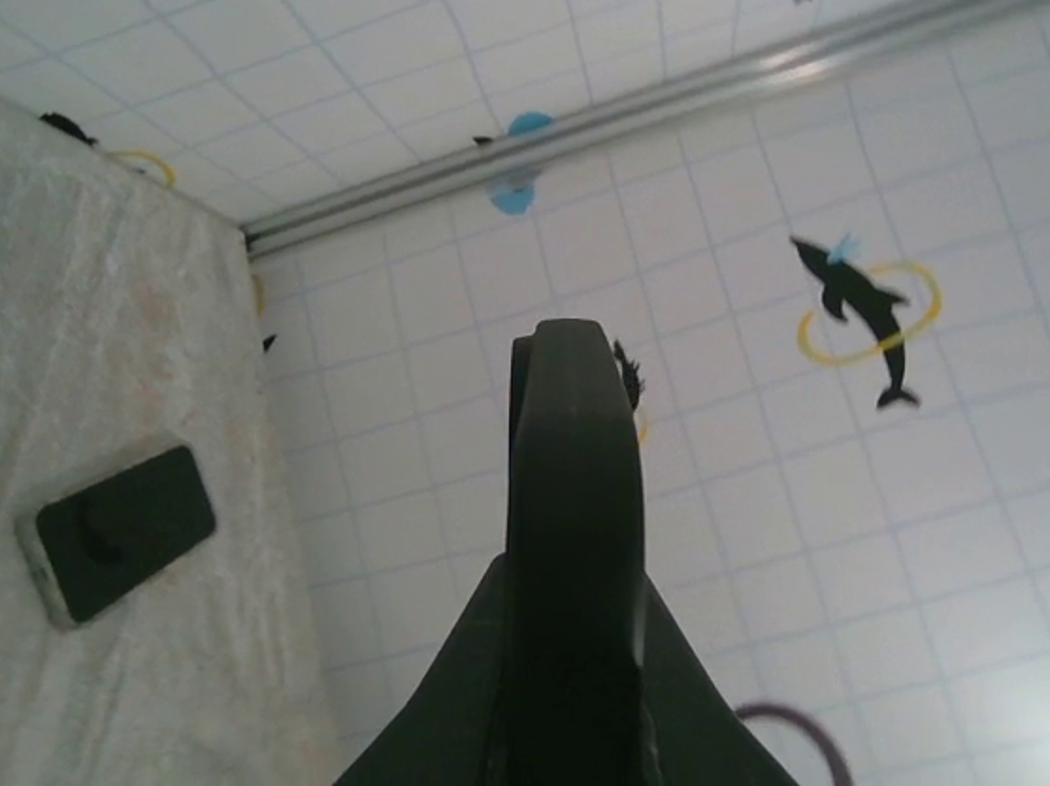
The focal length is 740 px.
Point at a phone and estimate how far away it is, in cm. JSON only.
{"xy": [100, 540], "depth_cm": 43.4}
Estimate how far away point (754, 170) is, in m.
0.72
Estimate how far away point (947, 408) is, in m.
0.67
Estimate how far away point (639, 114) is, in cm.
72.7
